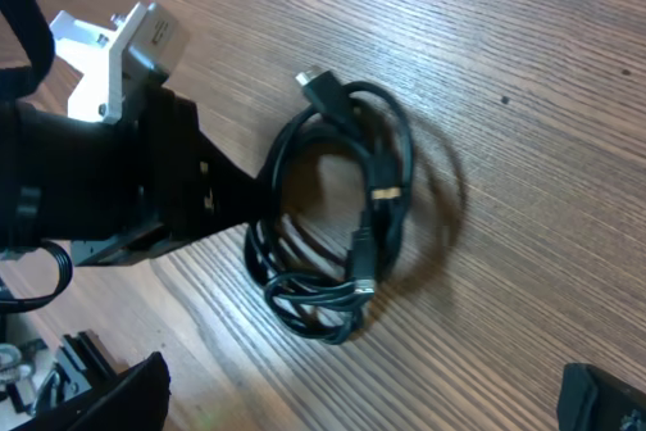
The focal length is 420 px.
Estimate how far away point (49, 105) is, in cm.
44.8
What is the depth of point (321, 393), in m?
0.272
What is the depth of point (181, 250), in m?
0.340
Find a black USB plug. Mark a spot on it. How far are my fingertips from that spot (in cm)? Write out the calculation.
Where the fingertips would meet: at (369, 382), depth ≈ 9.5 cm
Black USB plug: at (324, 91), depth ≈ 23.9 cm
Forward = object depth − fingertip depth = 23.9 − 9.5 = 14.4 cm
Right of the fingertips ≈ -2.6 cm
Down from the fingertips ≈ -11.4 cm
Distance = √(forward² + right² + down²) = √(14.4² + (-2.6)² + (-11.4)²) = 18.5 cm
